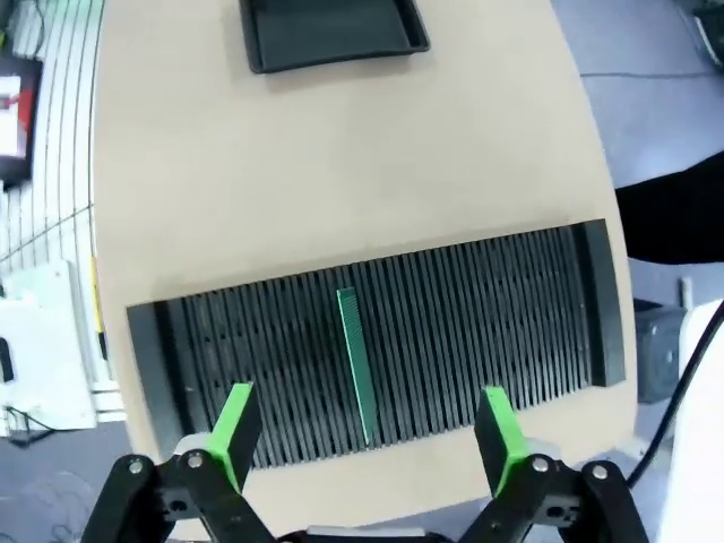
depth of the surface at 328,188 -> ~15.3 inches
Range to the surface at 31,184? -> ~18.7 inches
Of the surface at 586,369 and the surface at 647,106, is the latter farther from the camera? -> yes
